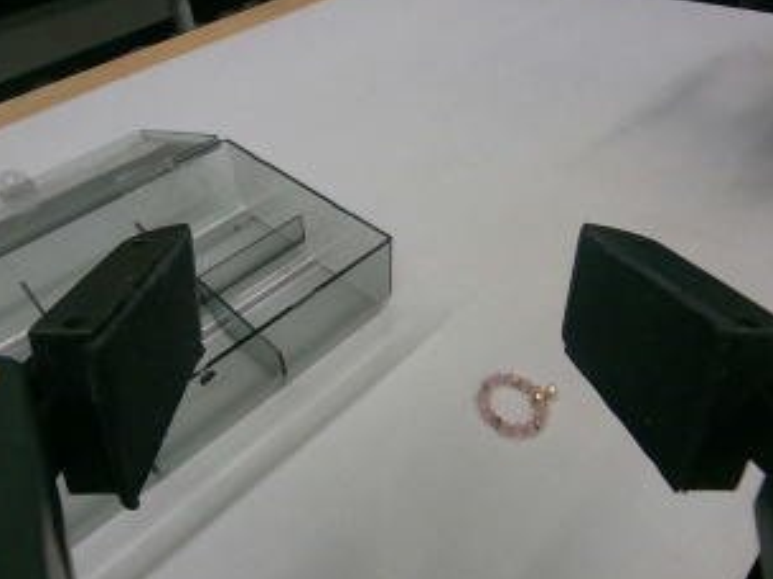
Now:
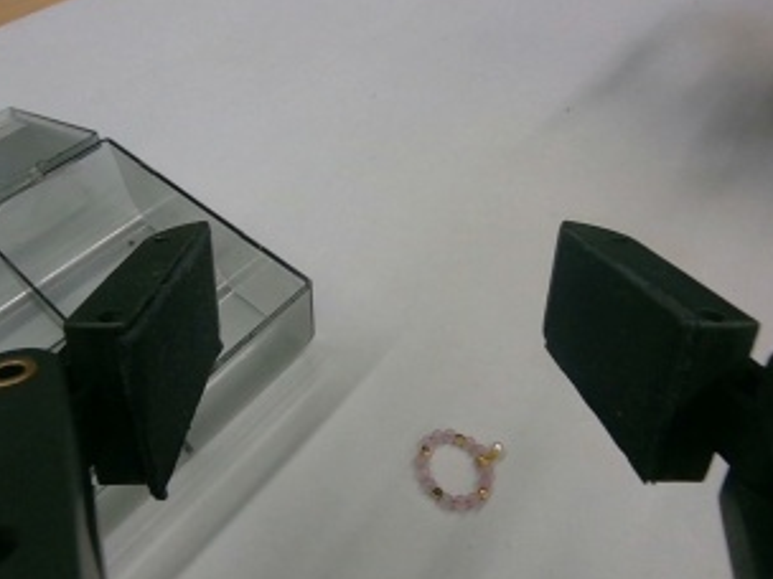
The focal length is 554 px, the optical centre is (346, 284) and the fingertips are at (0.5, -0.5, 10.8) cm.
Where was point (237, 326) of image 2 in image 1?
[309, 287]
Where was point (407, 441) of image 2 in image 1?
[471, 381]
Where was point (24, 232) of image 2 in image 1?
[159, 209]
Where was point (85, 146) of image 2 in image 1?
[207, 145]
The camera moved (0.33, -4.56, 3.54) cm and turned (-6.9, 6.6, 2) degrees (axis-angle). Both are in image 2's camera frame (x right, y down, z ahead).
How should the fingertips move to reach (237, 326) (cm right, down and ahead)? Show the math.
In image 1: (309, 287)
Lens distortion: small
Corrected for the turn = (309, 287) rotated by (6.9, -6.6, -2) degrees = (243, 222)
Shift in y = 222 - 326 = -104 px
Pixels from centre = 222 - 284 = -62 px
Depth = (focal length * move down - pixels from centre * move ahead) / shift = (554 * (-4.56) - (-62) * 3.54) / (-104) = (-2526.24 - (-219.48)) / (-104) = -2306.76 / (-104) = 22.2 cm
Right of the camera = (x - centre x) * depth / focal length = (237 - 346) * 22.2 / 554 = -4.4 cm
Down from the camera = (y - centre y) * depth / focal length = (326 - 284) * 22.2 / 554 = 1.7 cm
From the fingertips = (right, down, depth) - fingertips = (-4.4, 1.7, 22.2) - (0.5, -0.5, 10.8) = (-4.9, 2.2, 11.4) cm
If I closed now, would that point be between the fingertips? no
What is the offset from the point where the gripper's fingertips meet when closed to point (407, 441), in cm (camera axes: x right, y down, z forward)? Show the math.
In image 1: (471, 381)
Lens distortion: small
Corrected for the turn = (471, 381) rotated by (6.9, -6.6, -2) degrees = (406, 309)
Shift in y = 309 - 441 = -132 px
Pixels from centre = 309 - 284 = 25 px
Depth = (focal length * move down - pixels from centre * move ahead) / shift = (554 * (-4.56) - 25 * 3.54) / (-132) = (-2526.24 - 88.5) / (-132) = -2614.74 / (-132) = 19.8 cm
Right of the camera = (x - centre x) * depth / focal length = (407 - 346) * 19.8 / 554 = 2.2 cm
Down from the camera = (y - centre y) * depth / focal length = (441 - 284) * 19.8 / 554 = 5.6 cm
From the fingertips = (right, down, depth) - fingertips = (2.2, 5.6, 19.8) - (0.5, -0.5, 10.8) = (1.7, 6.1, 9.0) cm
If I closed now, would that point be between the fingertips? no
